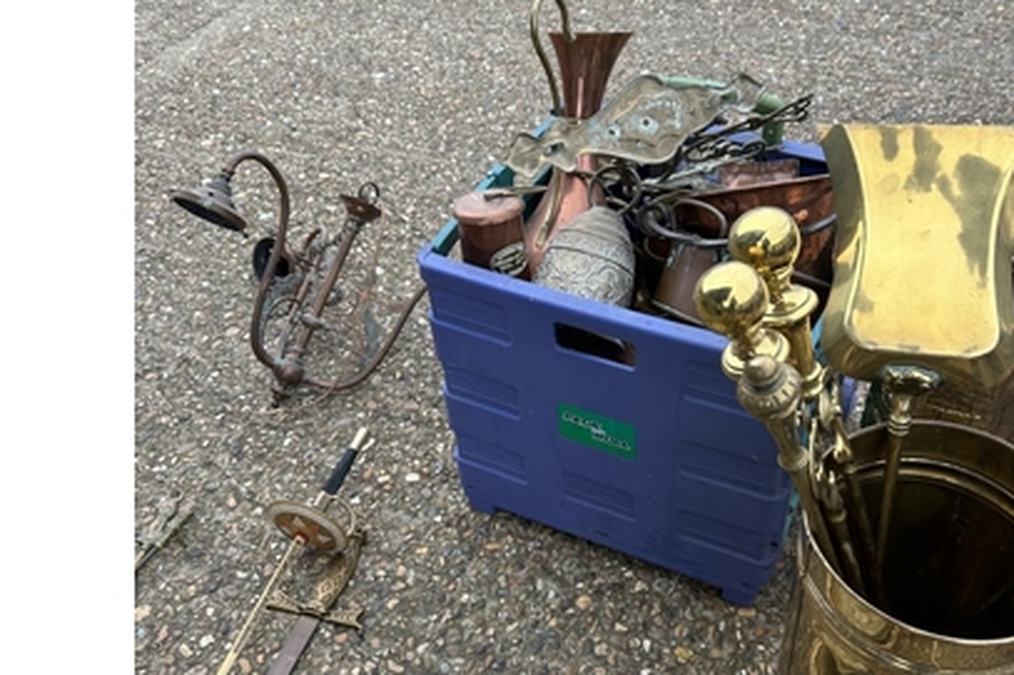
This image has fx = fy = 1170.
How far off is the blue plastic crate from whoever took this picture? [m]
1.28 metres.

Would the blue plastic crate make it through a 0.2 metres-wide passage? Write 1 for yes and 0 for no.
0

